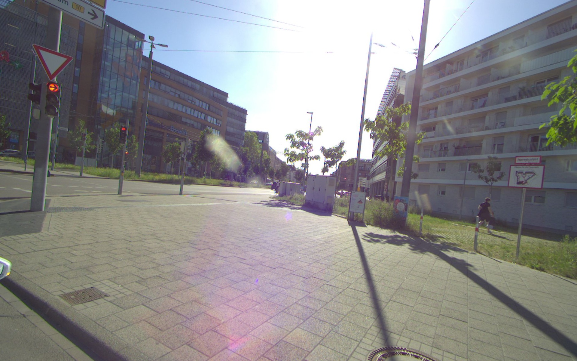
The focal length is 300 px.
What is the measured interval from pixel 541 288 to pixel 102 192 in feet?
56.1

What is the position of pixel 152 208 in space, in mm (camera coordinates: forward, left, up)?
(10376, 4814, -663)

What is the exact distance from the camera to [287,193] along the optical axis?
26.7 metres

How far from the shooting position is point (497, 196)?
34188 millimetres

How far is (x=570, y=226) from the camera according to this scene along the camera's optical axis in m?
27.4

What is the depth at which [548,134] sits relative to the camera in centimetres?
820

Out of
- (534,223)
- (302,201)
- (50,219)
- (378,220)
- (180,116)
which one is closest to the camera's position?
(50,219)

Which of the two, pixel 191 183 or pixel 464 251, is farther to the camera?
pixel 191 183

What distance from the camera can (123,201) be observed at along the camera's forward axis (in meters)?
11.5

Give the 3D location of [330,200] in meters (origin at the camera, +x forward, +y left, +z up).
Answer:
(16.47, -2.27, -0.64)

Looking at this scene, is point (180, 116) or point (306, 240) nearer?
point (306, 240)

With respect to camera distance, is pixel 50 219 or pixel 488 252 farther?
pixel 488 252

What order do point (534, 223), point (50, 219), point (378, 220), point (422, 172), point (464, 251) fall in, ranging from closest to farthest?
point (50, 219)
point (464, 251)
point (378, 220)
point (534, 223)
point (422, 172)

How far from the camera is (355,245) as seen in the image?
7408 millimetres

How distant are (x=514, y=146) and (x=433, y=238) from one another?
98.1ft

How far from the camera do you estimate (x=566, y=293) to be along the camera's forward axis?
5.11 meters

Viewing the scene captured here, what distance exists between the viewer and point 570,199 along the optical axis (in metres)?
27.7

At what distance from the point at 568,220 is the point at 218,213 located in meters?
33.2

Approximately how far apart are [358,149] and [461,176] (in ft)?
104

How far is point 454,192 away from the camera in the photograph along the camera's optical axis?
3934 cm

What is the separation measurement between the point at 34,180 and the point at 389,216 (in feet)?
58.1

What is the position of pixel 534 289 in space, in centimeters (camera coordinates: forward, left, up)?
(516, -426, -168)

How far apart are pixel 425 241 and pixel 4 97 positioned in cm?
6323
